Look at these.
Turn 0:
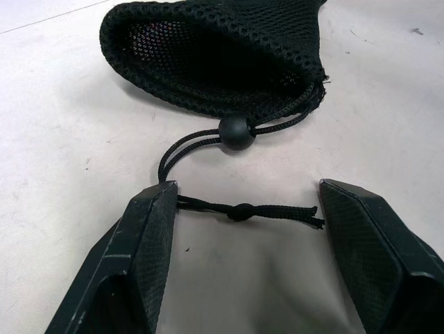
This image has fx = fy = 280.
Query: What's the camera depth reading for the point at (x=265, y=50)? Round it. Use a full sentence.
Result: Along the camera's viewing axis, the point at (x=265, y=50) is 0.10 metres out.
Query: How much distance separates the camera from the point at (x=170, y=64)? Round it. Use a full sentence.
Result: The camera's distance to the point at (x=170, y=64) comes out to 0.13 metres.
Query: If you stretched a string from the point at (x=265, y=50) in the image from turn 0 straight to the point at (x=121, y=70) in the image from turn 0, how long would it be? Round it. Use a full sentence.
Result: Taking depth into account, the point at (x=265, y=50) in the image from turn 0 and the point at (x=121, y=70) in the image from turn 0 are 0.06 metres apart.
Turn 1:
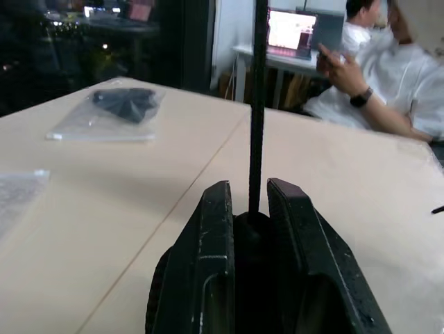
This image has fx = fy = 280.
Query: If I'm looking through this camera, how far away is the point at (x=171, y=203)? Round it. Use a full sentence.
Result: The range from the camera to the point at (x=171, y=203) is 0.35 metres.
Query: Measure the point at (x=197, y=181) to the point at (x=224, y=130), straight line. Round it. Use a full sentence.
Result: The point at (x=224, y=130) lies at a distance from the point at (x=197, y=181) of about 0.18 metres.
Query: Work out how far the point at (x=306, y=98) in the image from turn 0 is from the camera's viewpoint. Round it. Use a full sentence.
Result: Looking through the camera, the point at (x=306, y=98) in the image from turn 0 is about 0.11 metres away.
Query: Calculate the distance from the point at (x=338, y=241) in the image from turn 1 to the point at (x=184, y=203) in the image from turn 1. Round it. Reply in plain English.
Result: Straight-line distance, the point at (x=338, y=241) in the image from turn 1 to the point at (x=184, y=203) in the image from turn 1: 0.30 metres.
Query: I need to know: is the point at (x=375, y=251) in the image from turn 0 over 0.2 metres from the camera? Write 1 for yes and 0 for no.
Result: 0
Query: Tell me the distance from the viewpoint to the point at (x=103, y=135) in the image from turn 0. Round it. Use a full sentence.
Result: The depth of the point at (x=103, y=135) in the image from turn 0 is 0.13 metres.
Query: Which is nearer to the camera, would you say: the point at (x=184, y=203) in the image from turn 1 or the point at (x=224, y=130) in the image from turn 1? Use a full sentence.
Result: Weighing the point at (x=184, y=203) in the image from turn 1 against the point at (x=224, y=130) in the image from turn 1 for camera distance, the nearer is the point at (x=184, y=203) in the image from turn 1.
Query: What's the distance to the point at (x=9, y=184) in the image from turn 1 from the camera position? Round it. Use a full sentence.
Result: The point at (x=9, y=184) in the image from turn 1 is at a depth of 0.34 metres.
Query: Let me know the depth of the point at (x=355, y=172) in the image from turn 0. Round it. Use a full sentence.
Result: From the lens, the point at (x=355, y=172) in the image from turn 0 is about 0.11 metres away.
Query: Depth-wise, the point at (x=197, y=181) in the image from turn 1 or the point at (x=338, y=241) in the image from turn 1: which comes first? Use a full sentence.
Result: Between the point at (x=197, y=181) in the image from turn 1 and the point at (x=338, y=241) in the image from turn 1, the one that comes first in depth is the point at (x=338, y=241) in the image from turn 1.
